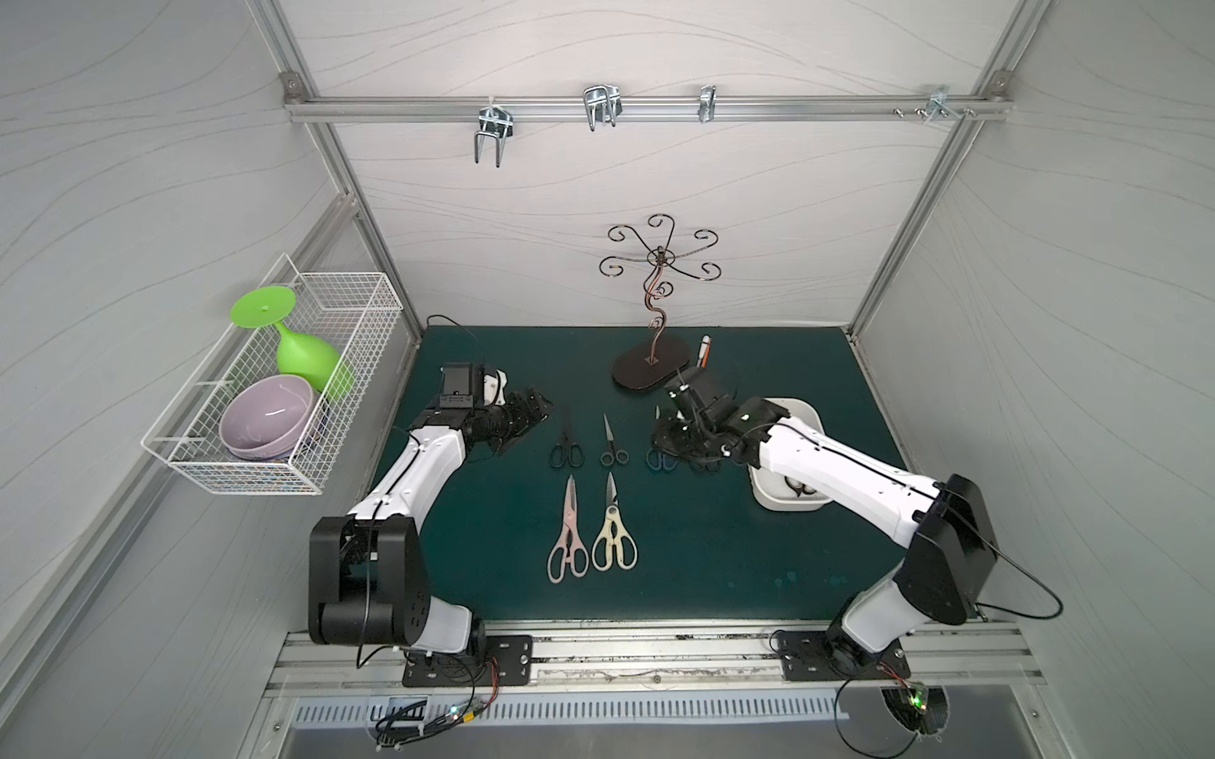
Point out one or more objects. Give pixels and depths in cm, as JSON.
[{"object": "large black scissors", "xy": [568, 451], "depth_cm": 99.7}, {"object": "pink scissors", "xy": [573, 551], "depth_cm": 86.4}, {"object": "small black scissors", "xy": [623, 456], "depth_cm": 99.4}, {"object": "green plastic goblet", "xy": [331, 375], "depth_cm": 62.7}, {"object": "dark metal jewelry stand", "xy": [652, 364], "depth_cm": 114.7}, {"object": "aluminium base rail", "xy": [742, 660], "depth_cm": 77.0}]
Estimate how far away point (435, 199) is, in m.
0.98
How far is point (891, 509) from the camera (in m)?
0.47
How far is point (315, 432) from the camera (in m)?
0.59
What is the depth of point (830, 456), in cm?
52.2
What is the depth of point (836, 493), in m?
0.52
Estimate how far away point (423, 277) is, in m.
1.13
